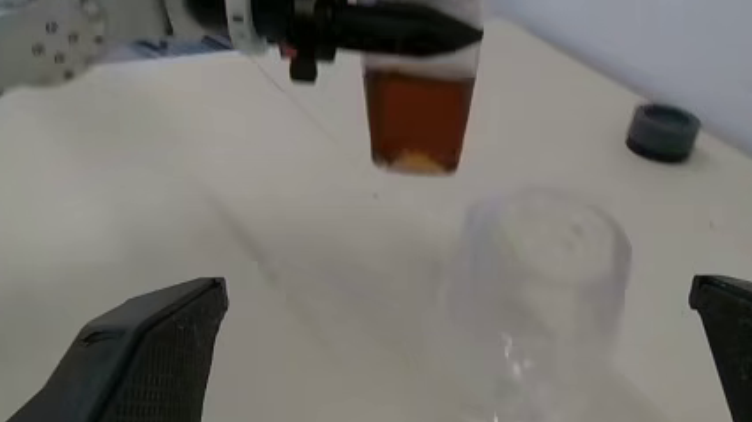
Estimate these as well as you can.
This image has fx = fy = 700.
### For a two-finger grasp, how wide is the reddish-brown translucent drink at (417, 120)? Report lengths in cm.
around 5.1 cm

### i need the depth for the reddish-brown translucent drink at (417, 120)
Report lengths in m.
around 0.368 m

